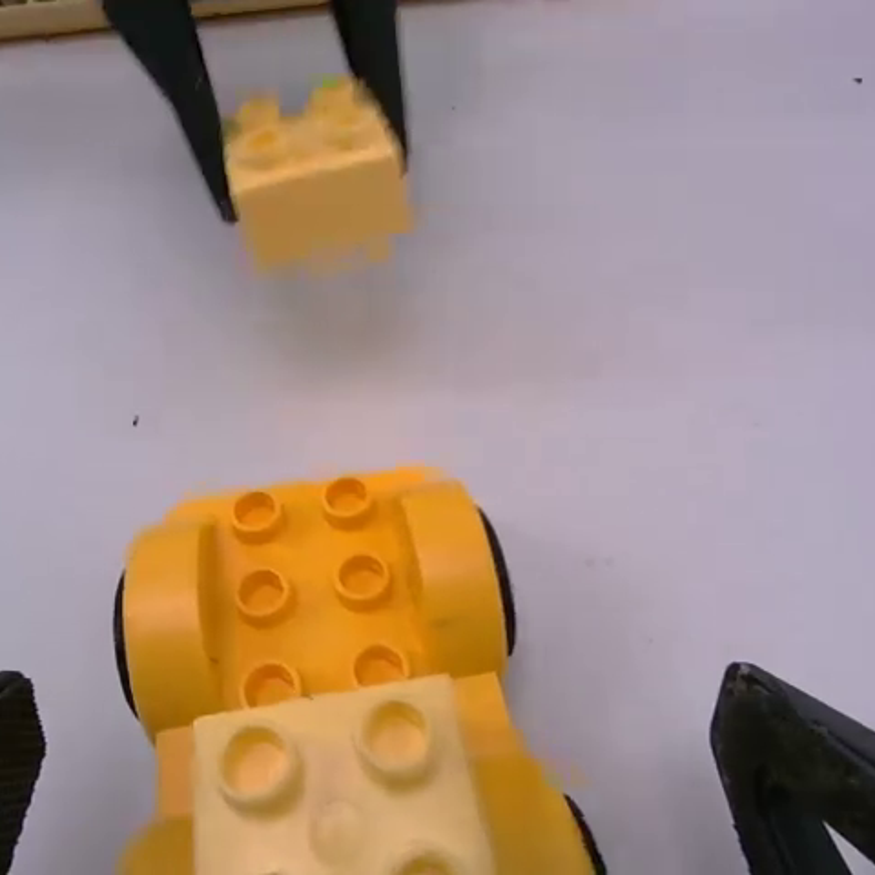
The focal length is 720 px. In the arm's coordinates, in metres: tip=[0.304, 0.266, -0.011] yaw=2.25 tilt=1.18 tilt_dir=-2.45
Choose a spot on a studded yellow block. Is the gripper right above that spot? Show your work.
Studded yellow block: pixel (287, 591)
Going straight down, the gripper lands at: (373, 708)
Gap right in the picture ≈ -0.014 m
Gap up in the picture ≈ 0.021 m
Picture right, in the arm's axes = (cos(yaw), sin(yaw)) = (cos(2.25), sin(2.25)) = (-0.628, 0.778)
Picture up, in the arm's axes = (-sin(yaw), cos(yaw)) = (-0.778, -0.628)
Move = gap right × picture right + gap up × picture up = -0.014 × (-0.628, 0.778) + 0.021 × (-0.778, -0.628) = (-0.008, -0.024) m
Target = tip + move = (0.304, 0.266) + (-0.008, -0.024) = (0.296, 0.242) m
Length of the move = √((-0.008)² + (-0.024)²) = 0.025 m
Lined up (within 0.02 m)? 0.025 ≥ 0.02, so no
